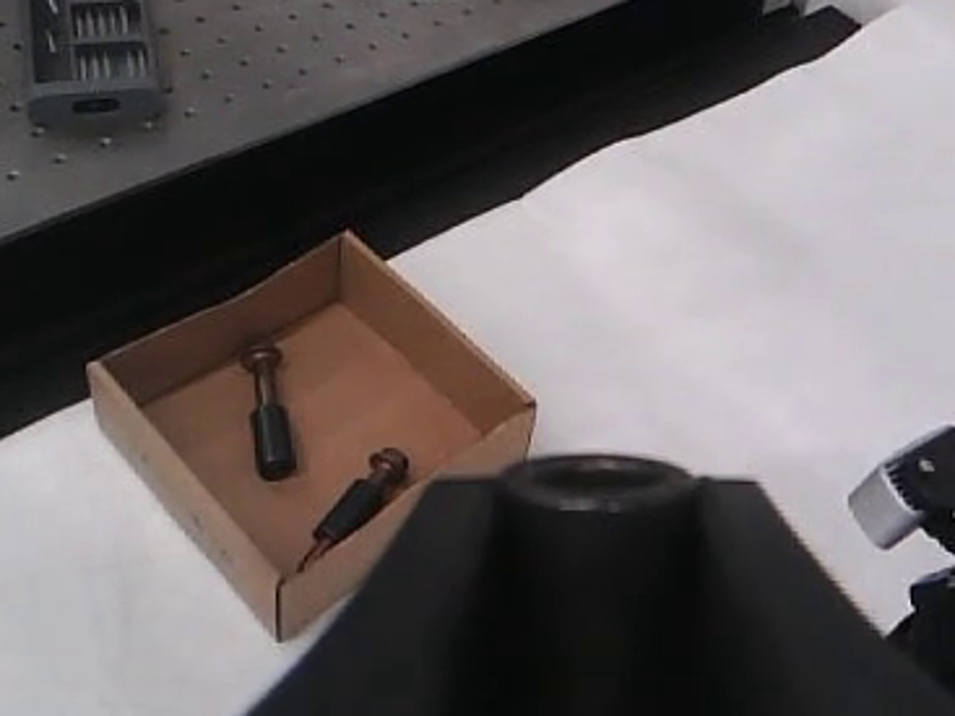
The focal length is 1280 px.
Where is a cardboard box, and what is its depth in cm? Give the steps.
Position in the image: (381, 373)
Opposite edges: (175, 514), (435, 310)
Size in the image = √((435 - 175)² + (514 - 310)²) = 330 px
Physical size ≈ 15.5 cm
Distance = focal length · physical size / size in the image = 1280 · 15.5 / 330 = 60.1 cm
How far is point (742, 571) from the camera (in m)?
0.096
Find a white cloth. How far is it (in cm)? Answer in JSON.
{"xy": [873, 253], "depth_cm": 79.2}
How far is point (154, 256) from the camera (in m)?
0.698
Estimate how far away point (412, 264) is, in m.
0.728
